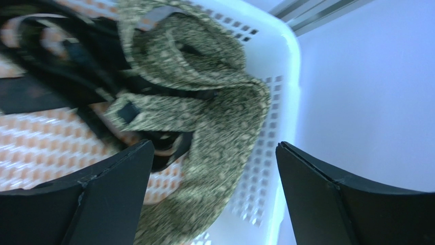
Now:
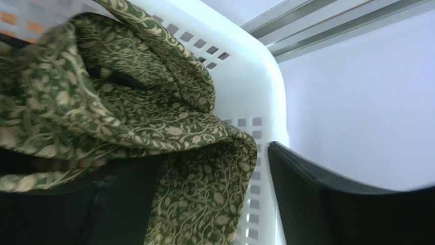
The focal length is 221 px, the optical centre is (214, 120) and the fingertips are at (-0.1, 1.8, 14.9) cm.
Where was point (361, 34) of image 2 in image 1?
[358, 7]
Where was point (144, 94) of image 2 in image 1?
[202, 58]
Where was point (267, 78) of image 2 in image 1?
[285, 46]
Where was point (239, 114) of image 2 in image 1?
[267, 74]
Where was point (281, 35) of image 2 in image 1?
[298, 13]
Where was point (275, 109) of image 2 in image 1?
[291, 69]
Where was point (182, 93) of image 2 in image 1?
[225, 58]
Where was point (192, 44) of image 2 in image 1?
[231, 24]
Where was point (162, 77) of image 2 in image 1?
[213, 48]
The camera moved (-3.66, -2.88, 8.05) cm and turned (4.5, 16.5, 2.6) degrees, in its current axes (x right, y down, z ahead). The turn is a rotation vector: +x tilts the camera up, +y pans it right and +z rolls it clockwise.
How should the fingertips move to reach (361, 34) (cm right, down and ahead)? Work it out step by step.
Same point in image 1: (358, 7)
Lens distortion: small
With the camera's turn undone = (358, 7) rotated by (-4.5, -16.5, -2.6) degrees = (273, 36)
Shift in x = 273 − 361 = -88 px
Pixels from centre = 273 − 214 = 59 px
Depth = (focal length × move right − pixels from centre × move ahead) ÷ shift = (221 × (-3.66) − 59 × 8.05) ÷ (-88) = (-808.86 − 474.95) ÷ (-88) = -1283.81 ÷ (-88) = 14.6 cm
Right of the camera ≈ 9.9 cm
Down from the camera ≈ -5.8 cm
From the fingertips = (right, down, depth) − fingertips = (9.9, -5.8, 14.6) − (-0.1, 1.8, 14.9) = (10.0, -7.6, -0.3) cm
Would closing now pinch that exact spot? no
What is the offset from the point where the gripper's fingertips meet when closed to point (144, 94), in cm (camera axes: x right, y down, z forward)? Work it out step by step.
Same point in image 1: (202, 58)
Lens distortion: small
With the camera's turn undone = (202, 58) rotated by (-4.5, -16.5, -2.6) degrees = (134, 75)
Shift in y = 75 − 94 = -19 px
Pixels from centre = 75 − 120 = -45 px
Depth = (focal length × move down − pixels from centre × move ahead) ÷ shift = (221 × (-2.88) − (-45) × 8.05) ÷ (-19) = (-636.48 − (-362.25)) ÷ (-19) = -274.23 ÷ (-19) = 14.4 cm
Right of the camera = (x − centre x) × depth ÷ focal length = (144 − 214) × 14.4 ÷ 221 = -4.6 cm
Down from the camera = (y − centre y) × depth ÷ focal length = (94 − 120) × 14.4 ÷ 221 = -1.7 cm
From the fingertips = (right, down, depth) − fingertips = (-4.6, -1.7, 14.4) − (-0.1, 1.8, 14.9) = (-4.5, -3.5, -0.5) cm
Would closing now pinch that exact spot? no
